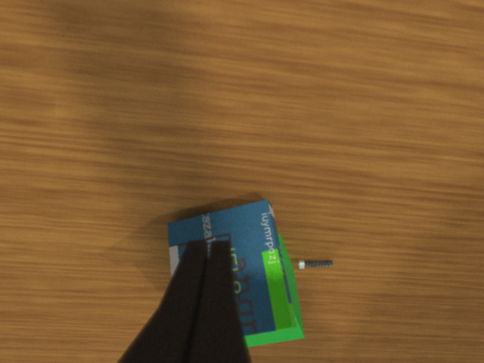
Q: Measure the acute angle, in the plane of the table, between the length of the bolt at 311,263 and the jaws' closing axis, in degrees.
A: 3
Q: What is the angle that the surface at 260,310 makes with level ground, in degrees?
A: 62
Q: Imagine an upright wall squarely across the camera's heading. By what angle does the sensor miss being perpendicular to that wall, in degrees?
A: 40
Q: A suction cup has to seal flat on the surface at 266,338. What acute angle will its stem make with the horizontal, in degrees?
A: 90
